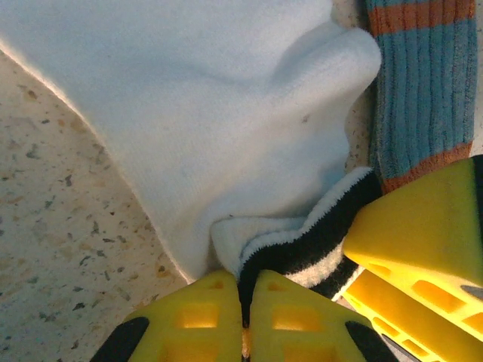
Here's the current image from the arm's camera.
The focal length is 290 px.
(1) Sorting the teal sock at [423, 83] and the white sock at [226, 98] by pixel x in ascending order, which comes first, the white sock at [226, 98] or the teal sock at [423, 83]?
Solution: the white sock
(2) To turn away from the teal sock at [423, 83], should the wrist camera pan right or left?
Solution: left
